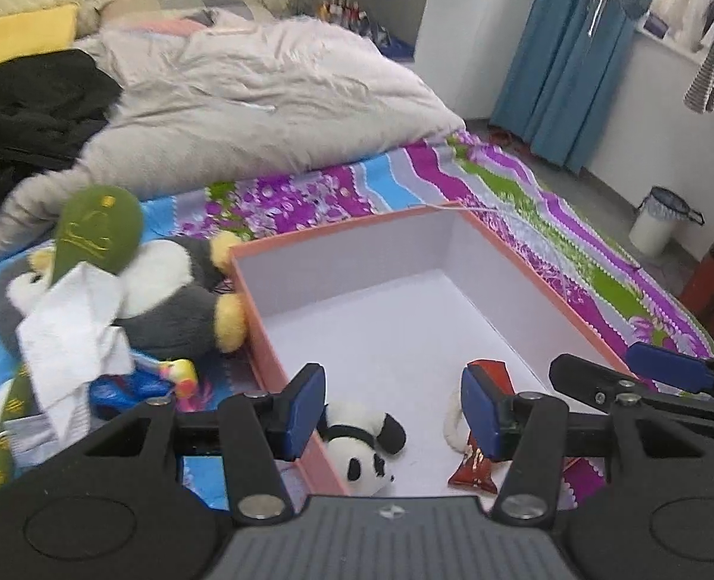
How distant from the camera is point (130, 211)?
420mm

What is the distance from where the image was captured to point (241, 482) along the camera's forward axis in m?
0.069

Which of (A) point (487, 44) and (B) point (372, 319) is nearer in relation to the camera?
(B) point (372, 319)

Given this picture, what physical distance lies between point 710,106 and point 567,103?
89.0cm

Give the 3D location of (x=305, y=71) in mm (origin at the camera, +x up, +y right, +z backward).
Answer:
(519, -131, -970)

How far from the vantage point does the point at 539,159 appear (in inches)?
90.03

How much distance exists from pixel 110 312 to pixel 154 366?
0.066 metres

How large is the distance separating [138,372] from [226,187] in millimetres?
376

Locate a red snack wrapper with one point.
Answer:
[479,463]

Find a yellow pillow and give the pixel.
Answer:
(3,46)

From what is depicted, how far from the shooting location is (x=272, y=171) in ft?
2.313

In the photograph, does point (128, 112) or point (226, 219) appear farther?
point (128, 112)

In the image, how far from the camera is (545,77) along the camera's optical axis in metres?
2.078

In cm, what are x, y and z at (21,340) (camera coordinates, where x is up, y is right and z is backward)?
(-5.1, -32.0, -33.3)

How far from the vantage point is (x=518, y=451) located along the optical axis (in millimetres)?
77

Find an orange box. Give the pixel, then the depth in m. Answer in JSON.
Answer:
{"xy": [544, 293], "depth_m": 0.473}

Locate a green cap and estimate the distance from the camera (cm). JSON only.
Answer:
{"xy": [98, 231], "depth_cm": 39.5}

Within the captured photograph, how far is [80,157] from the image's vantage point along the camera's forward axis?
0.563 meters

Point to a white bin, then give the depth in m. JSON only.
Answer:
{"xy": [660, 222], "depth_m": 1.718}

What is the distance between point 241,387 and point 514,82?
236.6cm

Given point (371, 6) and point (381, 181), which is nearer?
point (381, 181)

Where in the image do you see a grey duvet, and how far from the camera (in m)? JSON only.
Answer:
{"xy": [253, 94], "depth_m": 0.852}

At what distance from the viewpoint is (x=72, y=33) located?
1.145 m
